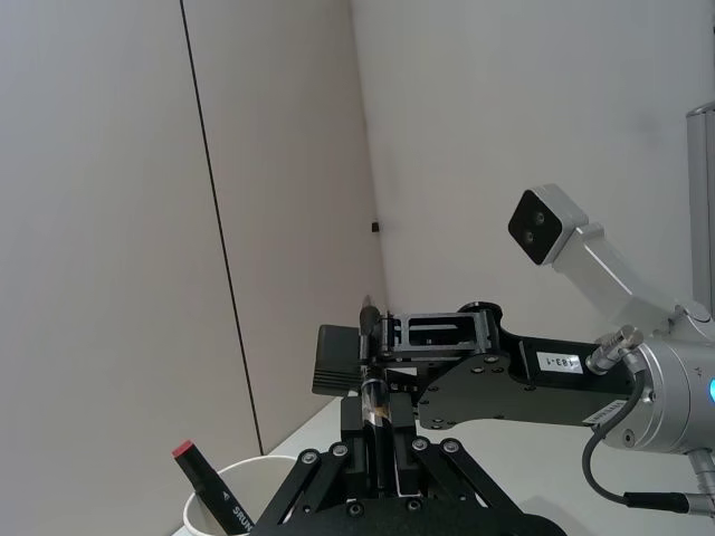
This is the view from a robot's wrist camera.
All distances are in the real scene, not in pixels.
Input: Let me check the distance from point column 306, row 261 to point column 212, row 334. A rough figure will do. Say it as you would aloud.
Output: twenty centimetres
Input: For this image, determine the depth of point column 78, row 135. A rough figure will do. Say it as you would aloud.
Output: thirty-eight centimetres
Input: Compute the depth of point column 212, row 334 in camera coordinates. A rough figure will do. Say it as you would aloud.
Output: forty-nine centimetres
